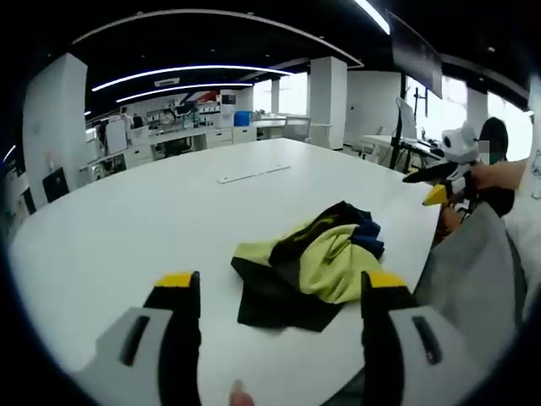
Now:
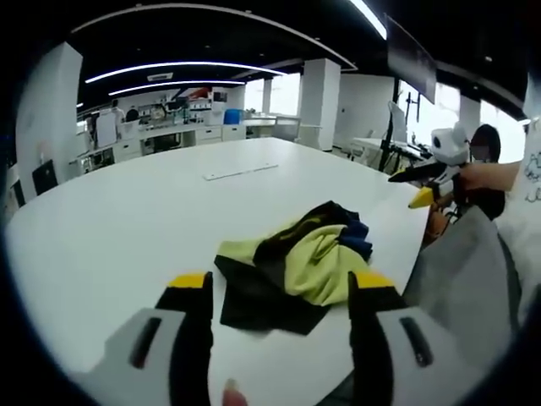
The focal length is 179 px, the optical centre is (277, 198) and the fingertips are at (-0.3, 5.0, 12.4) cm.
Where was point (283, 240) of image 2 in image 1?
[297, 241]
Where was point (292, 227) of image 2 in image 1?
[305, 229]
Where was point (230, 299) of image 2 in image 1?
[246, 298]
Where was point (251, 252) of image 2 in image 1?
[267, 253]
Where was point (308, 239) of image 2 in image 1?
[322, 239]
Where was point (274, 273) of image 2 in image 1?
[289, 273]
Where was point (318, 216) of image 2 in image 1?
[331, 217]
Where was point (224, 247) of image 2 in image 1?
[240, 249]
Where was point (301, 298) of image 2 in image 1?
[315, 296]
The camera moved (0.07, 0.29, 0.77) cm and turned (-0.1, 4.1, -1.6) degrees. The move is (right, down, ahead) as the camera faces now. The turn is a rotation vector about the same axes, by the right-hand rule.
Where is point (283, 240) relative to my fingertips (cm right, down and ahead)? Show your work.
Match in image 1: (297, 241)
Lens distortion: small
With the camera's turn undone = (297, 241) rotated by (0.1, -4.1, 1.6) degrees = (283, 241)
Disparity in y = 241 - 240 = 1 px, too small to triangulate
Depth by eye: about 25.8 cm
Right of the camera = (x - centre x) * depth / focal length = (283 - 277) * 25.8 / 179 = 0.9 cm
Down from the camera = (y - centre y) * depth / focal length = (240 - 198) * 25.8 / 179 = 6.1 cm
From the fingertips = (right, down, depth) - fingertips = (0.9, 6.1, 25.8) - (-0.3, 5.0, 12.4) = (1.2, 1.1, 13.4) cm
Is that point where the fingertips would close? no
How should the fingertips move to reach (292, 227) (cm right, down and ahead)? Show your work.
Match in image 1: (305, 229)
Lens distortion: small
With the camera's turn undone = (305, 229) rotated by (0.1, -4.1, 1.6) degrees = (291, 229)
Disparity in y = 229 - 227 = 2 px, too small to triangulate
Depth by eye: about 28.7 cm
Right of the camera = (x - centre x) * depth / focal length = (292 - 277) * 28.7 / 179 = 2.4 cm
Down from the camera = (y - centre y) * depth / focal length = (227 - 198) * 28.7 / 179 = 4.6 cm
From the fingertips = (right, down, depth) - fingertips = (2.4, 4.6, 28.7) - (-0.3, 5.0, 12.4) = (2.7, -0.4, 16.3) cm
Is that point where the fingertips would close? no
